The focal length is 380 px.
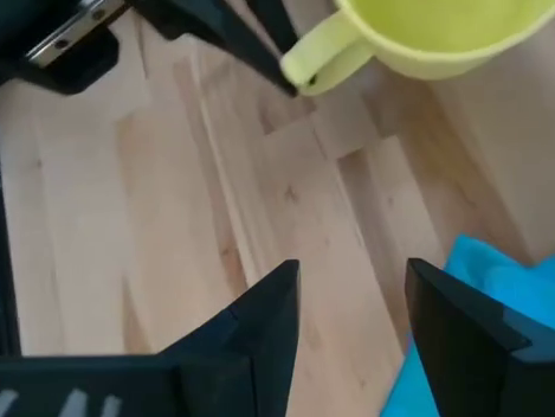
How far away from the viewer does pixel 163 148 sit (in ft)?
1.06

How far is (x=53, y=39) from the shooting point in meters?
0.15

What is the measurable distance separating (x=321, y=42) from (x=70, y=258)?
0.991 feet

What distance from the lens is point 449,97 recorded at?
0.762ft

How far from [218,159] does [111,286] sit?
0.14 metres

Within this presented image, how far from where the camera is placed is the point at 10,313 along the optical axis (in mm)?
371

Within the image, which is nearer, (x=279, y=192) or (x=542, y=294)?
(x=542, y=294)

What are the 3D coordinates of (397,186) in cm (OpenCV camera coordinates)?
(7.7, -1.4, 23.9)

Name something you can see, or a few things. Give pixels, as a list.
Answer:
- mug (444, 30)

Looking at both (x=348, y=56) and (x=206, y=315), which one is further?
(x=206, y=315)

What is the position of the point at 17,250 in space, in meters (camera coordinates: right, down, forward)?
(-0.239, 0.039, 0.379)

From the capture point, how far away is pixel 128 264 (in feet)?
1.05

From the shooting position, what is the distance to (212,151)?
0.994ft

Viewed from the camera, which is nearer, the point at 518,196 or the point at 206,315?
the point at 518,196

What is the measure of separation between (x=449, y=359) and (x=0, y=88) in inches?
19.70

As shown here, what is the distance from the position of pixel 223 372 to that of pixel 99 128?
356 millimetres

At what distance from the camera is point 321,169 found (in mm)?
263

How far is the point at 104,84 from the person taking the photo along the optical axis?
1.194 feet
